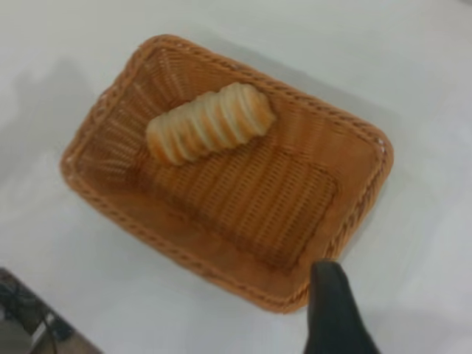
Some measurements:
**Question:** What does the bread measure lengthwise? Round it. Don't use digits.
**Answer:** Fourteen centimetres.

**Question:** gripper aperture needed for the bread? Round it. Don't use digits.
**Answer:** Six centimetres.

